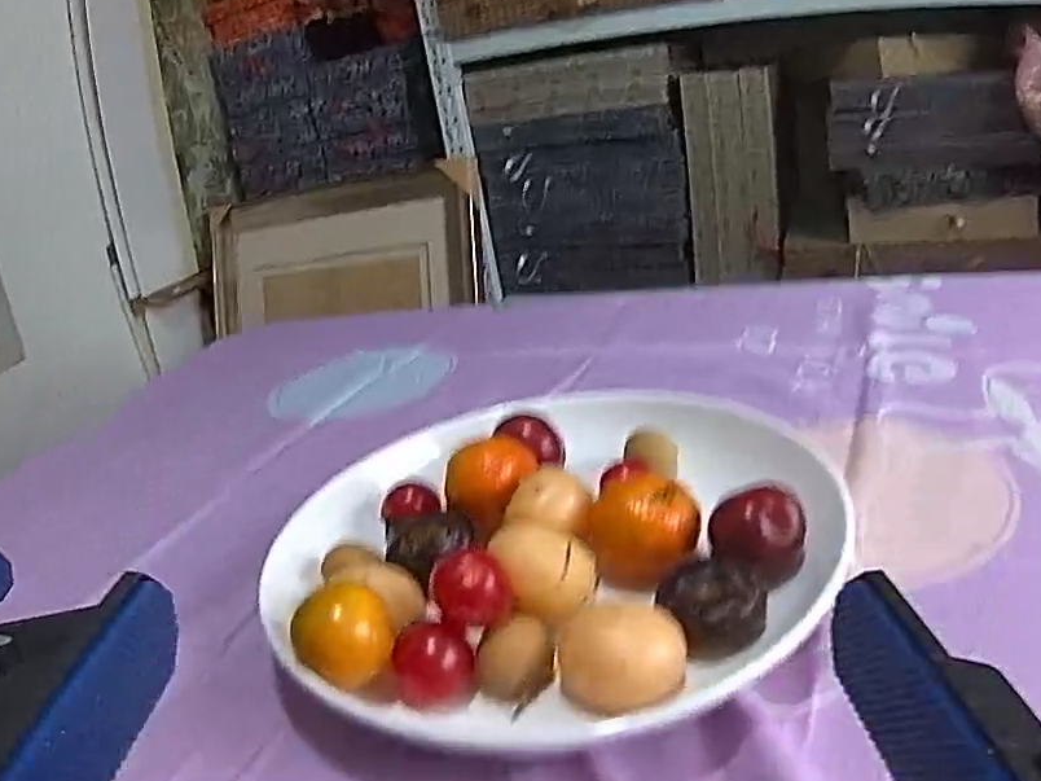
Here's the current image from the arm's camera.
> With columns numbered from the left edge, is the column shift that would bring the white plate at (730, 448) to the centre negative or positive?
negative
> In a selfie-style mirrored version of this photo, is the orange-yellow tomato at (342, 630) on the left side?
no
